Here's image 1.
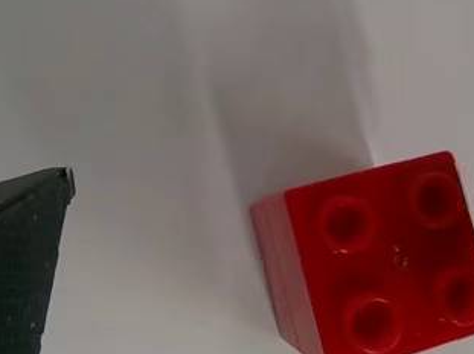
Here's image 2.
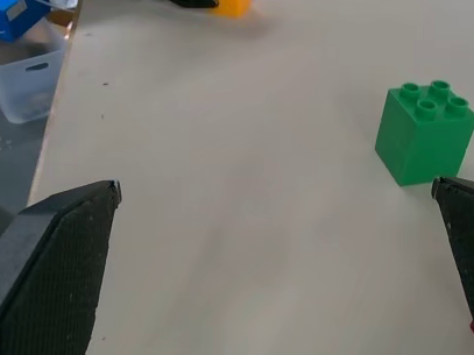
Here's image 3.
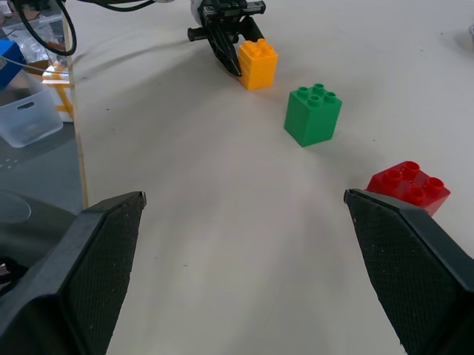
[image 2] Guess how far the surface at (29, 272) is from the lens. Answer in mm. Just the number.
65
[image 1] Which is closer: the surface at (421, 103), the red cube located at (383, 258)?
red cube located at (383, 258)
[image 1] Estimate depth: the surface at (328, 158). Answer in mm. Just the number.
134
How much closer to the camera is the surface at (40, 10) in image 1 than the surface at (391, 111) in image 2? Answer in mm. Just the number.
89
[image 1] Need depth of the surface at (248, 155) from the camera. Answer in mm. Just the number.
131
